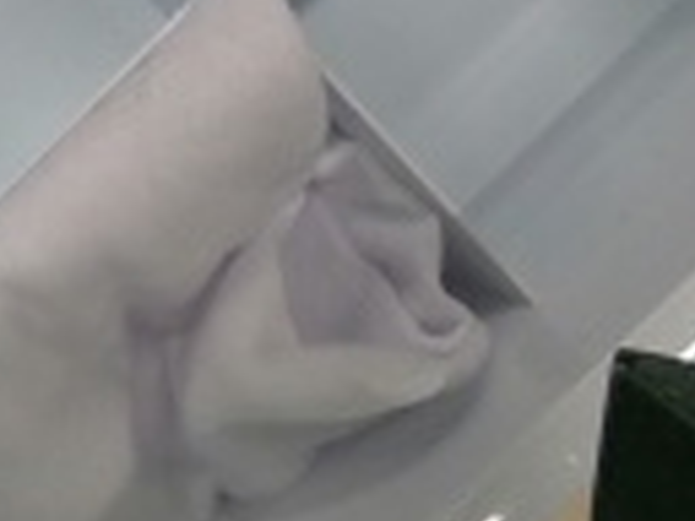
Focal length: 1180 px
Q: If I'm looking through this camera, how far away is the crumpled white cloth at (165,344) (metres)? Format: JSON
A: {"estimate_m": 0.15}
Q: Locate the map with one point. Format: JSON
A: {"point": null}
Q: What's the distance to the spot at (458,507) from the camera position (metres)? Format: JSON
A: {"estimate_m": 0.13}
